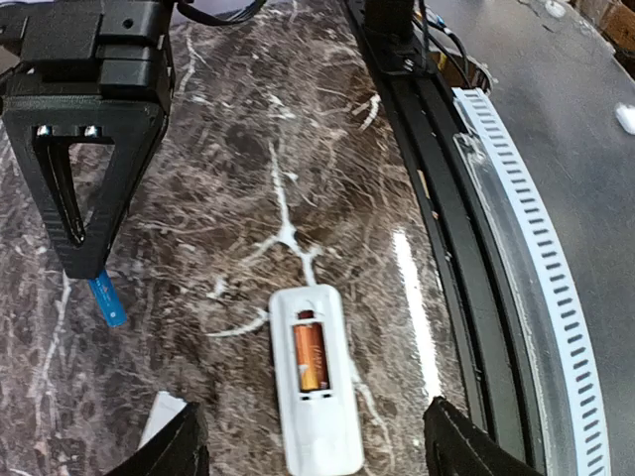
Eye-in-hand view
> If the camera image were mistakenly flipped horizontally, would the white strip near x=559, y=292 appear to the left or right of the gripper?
left
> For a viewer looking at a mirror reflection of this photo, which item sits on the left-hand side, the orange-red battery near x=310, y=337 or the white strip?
the white strip
